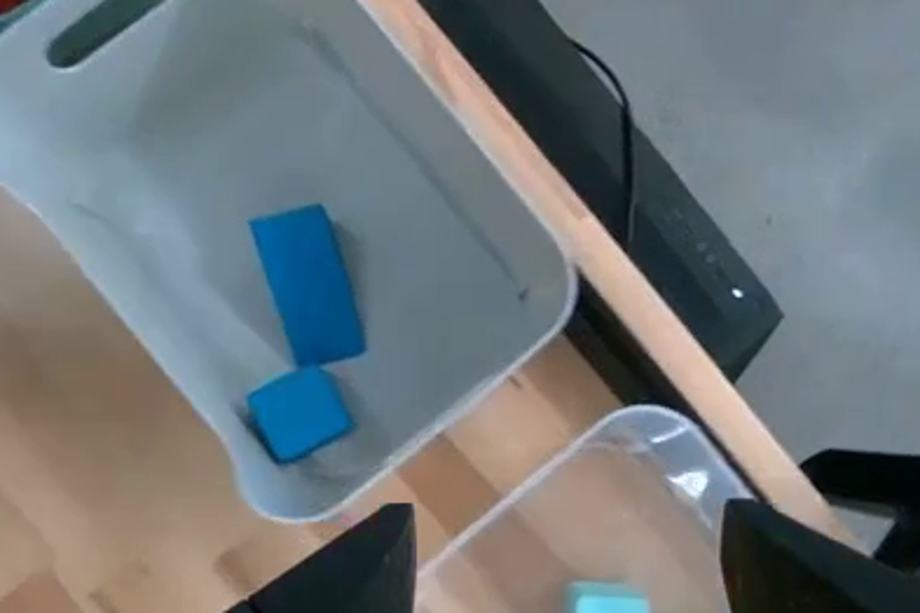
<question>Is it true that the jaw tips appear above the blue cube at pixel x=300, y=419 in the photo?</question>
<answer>no</answer>
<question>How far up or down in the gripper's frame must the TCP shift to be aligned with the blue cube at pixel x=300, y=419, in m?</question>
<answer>0.056 down</answer>
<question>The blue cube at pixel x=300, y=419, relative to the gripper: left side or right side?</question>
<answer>left</answer>
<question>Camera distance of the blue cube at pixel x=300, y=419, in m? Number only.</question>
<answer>0.301</answer>
